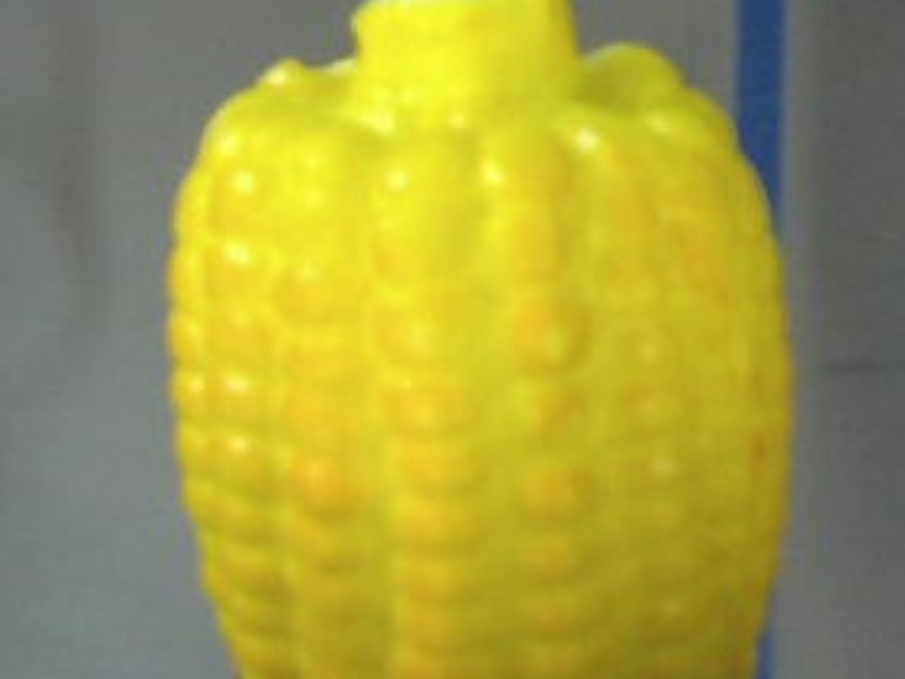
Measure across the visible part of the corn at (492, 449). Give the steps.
True size ≈ 4.8 cm
Edge pixels: (178, 449), (785, 449)
Size in pixels = 785 - 178 = 607 px
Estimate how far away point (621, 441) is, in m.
0.111
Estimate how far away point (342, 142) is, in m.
0.115
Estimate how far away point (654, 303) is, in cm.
11.2
